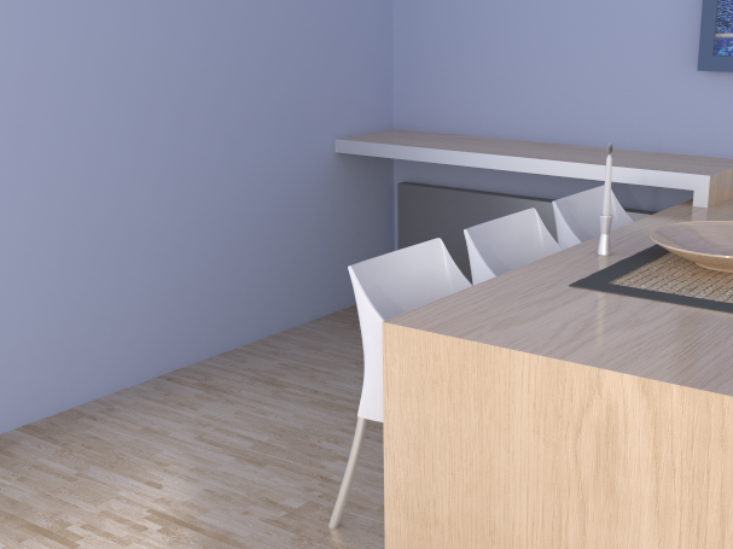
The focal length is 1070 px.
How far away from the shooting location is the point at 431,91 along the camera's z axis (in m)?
5.24

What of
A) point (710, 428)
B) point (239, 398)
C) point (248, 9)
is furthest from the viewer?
point (248, 9)

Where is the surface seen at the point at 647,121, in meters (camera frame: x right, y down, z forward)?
(1.21, -0.66, 4.58)

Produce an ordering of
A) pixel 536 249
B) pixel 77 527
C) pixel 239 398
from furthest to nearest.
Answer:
1. pixel 239 398
2. pixel 536 249
3. pixel 77 527

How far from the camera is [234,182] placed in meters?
4.60

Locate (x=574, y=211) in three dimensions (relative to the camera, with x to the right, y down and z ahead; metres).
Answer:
(0.78, -0.24, 4.02)

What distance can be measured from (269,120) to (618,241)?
6.03 ft

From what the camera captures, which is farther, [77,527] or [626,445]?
[77,527]

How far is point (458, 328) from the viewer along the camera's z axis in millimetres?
2598

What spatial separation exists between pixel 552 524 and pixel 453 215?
2.88 meters

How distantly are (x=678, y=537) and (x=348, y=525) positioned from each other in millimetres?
1141

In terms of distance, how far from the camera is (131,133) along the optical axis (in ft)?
13.6

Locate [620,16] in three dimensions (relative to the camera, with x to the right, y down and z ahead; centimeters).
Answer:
(108, -110, 457)

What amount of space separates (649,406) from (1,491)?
2.13m

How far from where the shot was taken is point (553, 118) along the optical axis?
4860 millimetres

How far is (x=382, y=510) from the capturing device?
10.5 feet

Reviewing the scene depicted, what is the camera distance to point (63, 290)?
399 cm

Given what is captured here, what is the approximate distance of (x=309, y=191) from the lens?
4991 millimetres

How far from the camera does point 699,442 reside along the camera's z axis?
2.19 metres

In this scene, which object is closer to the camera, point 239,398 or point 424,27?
point 239,398

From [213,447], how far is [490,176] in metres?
2.11

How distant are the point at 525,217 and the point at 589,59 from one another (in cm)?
135

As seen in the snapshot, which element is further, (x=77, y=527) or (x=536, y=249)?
(x=536, y=249)
